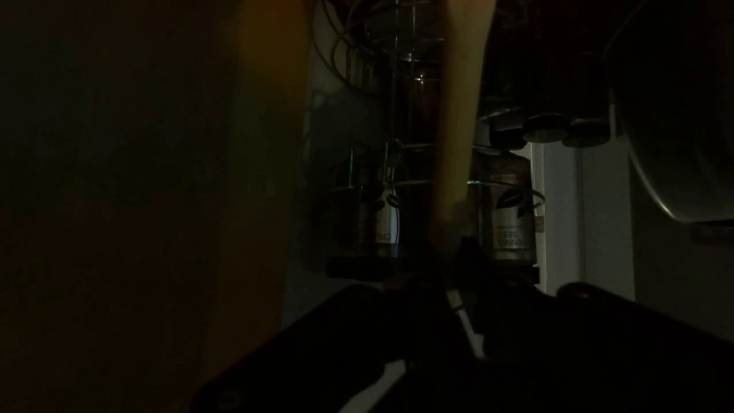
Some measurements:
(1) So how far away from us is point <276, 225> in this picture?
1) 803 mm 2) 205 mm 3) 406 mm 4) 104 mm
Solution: 2)
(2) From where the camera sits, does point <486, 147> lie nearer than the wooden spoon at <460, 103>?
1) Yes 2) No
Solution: 2)
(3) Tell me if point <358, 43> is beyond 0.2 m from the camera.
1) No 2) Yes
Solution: 2)
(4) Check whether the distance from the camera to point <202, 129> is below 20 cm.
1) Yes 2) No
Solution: 1)
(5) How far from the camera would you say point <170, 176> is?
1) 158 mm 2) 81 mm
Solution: 1)
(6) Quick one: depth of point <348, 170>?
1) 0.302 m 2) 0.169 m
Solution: 1)
